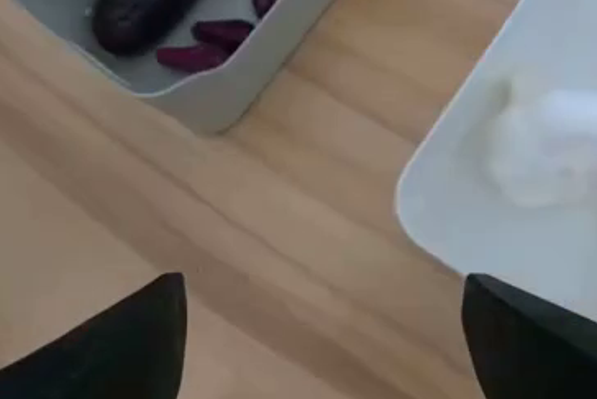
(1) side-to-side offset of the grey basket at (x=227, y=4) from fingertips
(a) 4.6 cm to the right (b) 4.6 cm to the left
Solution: b
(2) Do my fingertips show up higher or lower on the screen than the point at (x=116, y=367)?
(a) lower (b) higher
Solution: b
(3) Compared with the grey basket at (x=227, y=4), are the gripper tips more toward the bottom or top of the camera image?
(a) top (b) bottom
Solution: b
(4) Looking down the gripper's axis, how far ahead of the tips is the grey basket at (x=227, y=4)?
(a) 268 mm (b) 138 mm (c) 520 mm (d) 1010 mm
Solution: a
